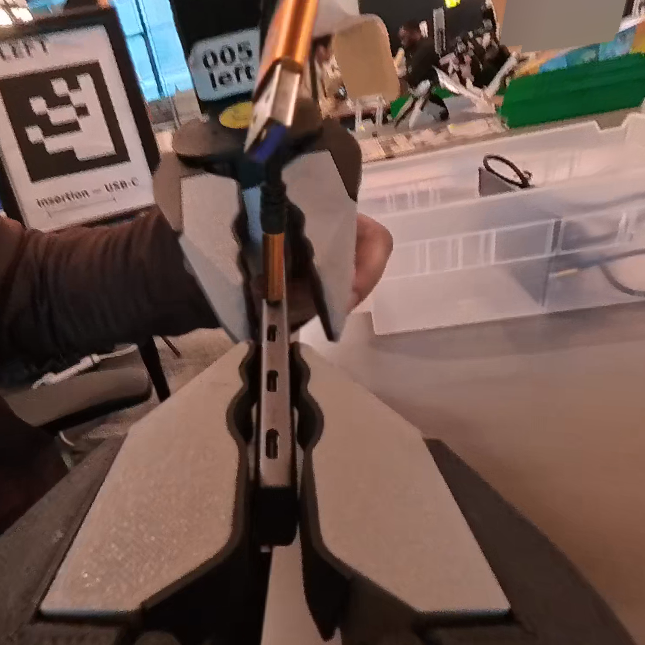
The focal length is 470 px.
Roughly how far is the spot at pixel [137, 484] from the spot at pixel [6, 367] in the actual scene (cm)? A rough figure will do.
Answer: 43 centimeters
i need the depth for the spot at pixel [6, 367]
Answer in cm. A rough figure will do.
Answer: 42 centimeters
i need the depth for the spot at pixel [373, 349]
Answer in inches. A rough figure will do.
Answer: 16 inches
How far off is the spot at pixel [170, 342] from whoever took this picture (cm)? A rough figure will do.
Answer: 220 centimeters
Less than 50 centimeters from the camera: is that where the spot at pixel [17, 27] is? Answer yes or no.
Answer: No
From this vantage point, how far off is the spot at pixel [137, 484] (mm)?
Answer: 77 millimeters
